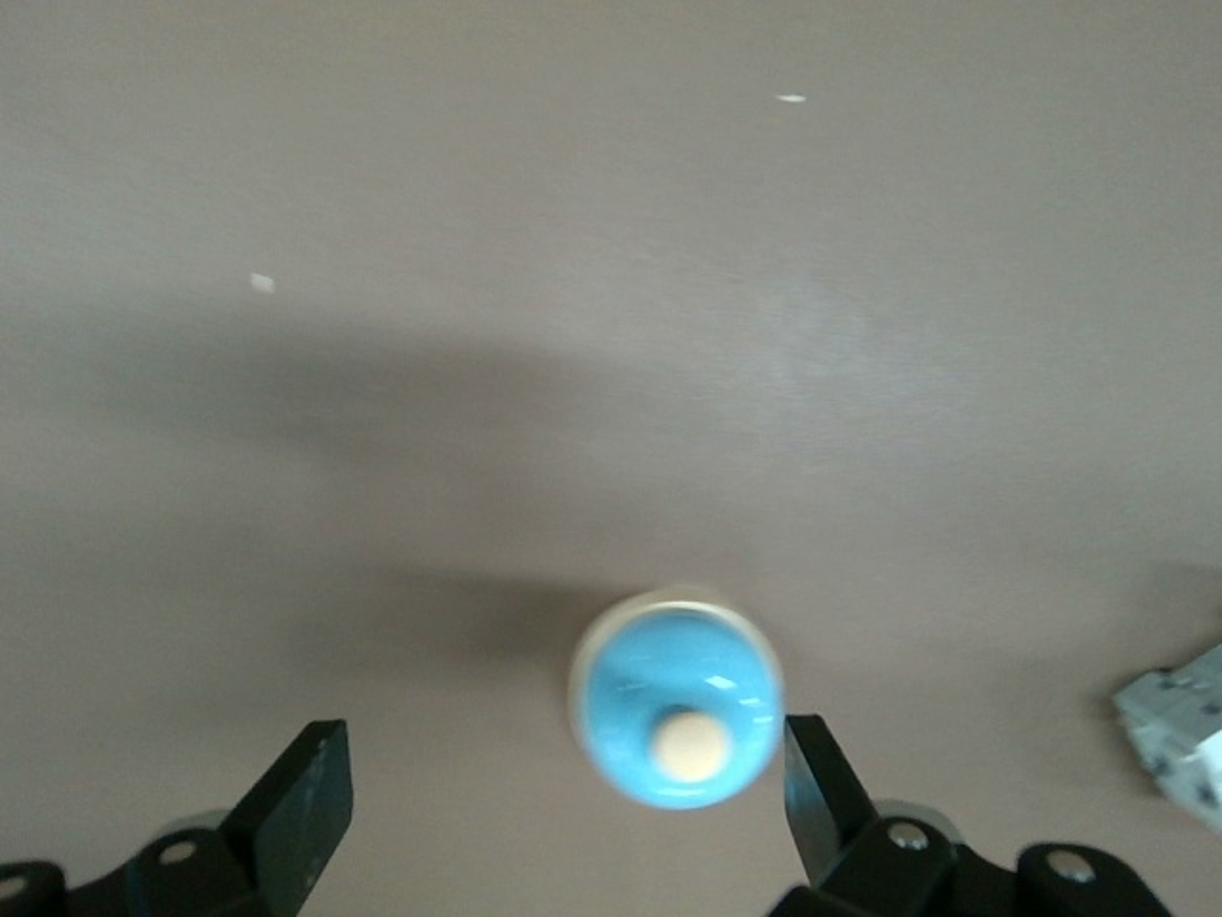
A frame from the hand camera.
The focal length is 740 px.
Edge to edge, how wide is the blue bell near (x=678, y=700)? 6.7 centimeters
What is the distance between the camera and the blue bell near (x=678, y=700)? 20.2 centimeters
